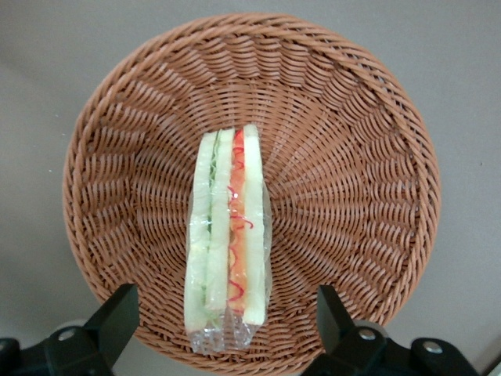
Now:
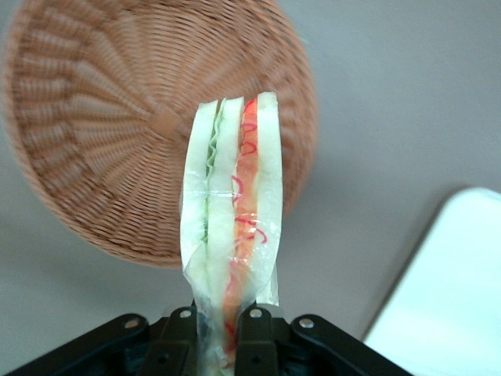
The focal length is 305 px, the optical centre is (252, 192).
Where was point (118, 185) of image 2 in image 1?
[168, 257]
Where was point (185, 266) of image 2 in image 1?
moved
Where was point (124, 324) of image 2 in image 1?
on the gripper
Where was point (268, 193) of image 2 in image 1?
moved
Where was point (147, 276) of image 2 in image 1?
[165, 359]
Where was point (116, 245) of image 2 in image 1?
[154, 335]
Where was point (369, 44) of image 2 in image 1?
[480, 172]
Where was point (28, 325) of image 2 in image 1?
out of view
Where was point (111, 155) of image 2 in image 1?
[170, 223]
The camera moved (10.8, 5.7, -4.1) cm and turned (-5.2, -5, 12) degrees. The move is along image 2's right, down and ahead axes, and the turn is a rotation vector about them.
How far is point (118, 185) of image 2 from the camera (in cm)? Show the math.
Match in image 1: (168, 257)
Lens distortion: small
With the camera's turn undone = (168, 257) rotated by (5.2, 5, -12) degrees = (209, 240)
Parallax in x = 209 - 118 = 91 px
Pixels from centre = 209 - 252 = -43 px
Depth = (focal length * move right - pixels from centre * move ahead) / parallax = (305 * 10.8 - (-43) * (-4.1)) / 91 = (3294 - 176.3) / 91 = 3117.7 / 91 = 34.3 cm
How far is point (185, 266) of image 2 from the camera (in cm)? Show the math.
Match in image 1: it moved, so can't triangulate
Estimated depth: about 13.8 cm
